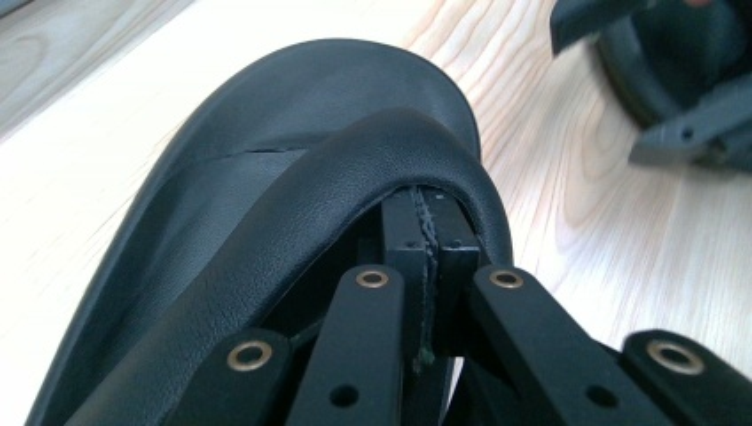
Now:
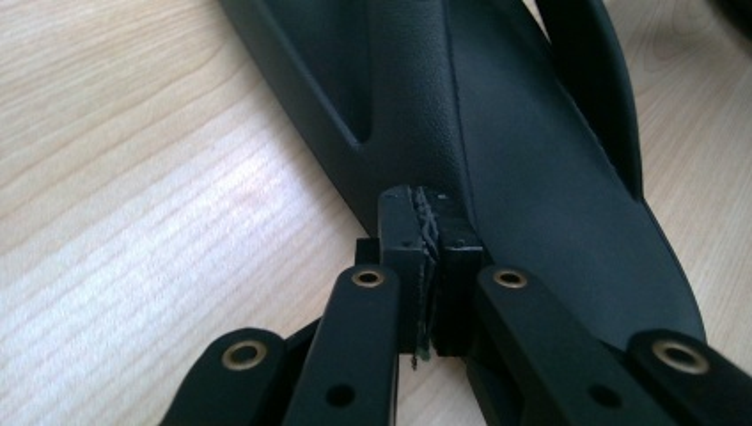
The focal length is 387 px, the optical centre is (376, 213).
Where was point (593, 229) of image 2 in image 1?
out of view
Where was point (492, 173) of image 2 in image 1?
out of view
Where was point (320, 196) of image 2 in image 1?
out of view
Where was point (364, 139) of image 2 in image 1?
out of view
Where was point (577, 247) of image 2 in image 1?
out of view
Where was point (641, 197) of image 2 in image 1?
out of view
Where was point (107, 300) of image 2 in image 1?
out of view
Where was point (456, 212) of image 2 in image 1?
on the gripper
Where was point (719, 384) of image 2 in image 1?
on the gripper
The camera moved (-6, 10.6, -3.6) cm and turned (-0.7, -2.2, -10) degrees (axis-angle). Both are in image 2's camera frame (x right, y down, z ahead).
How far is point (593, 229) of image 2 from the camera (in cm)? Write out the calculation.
In image 1: out of view, so can't triangulate
Depth by eye ≈ 14.8 cm
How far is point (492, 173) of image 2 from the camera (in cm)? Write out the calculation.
In image 1: out of view, so can't triangulate
Depth by eye ≈ 14.7 cm
